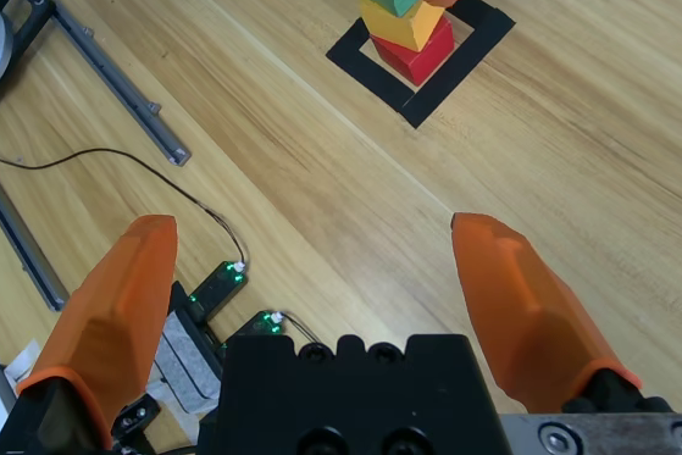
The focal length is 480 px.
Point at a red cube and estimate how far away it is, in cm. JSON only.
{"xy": [414, 65], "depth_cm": 33.7}
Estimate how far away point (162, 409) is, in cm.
40.6
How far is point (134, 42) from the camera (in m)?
0.48
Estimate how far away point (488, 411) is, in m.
0.07
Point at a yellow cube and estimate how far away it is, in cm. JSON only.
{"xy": [409, 29], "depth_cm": 29.8}
